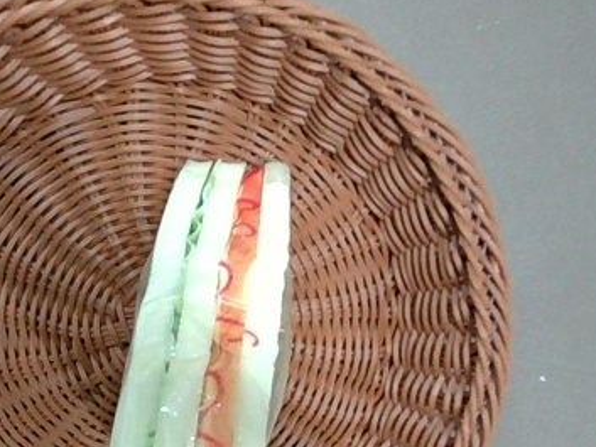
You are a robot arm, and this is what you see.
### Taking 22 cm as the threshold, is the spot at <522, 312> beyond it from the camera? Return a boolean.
True

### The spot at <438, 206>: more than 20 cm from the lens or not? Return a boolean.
True

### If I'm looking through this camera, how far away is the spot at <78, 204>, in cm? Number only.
29.4

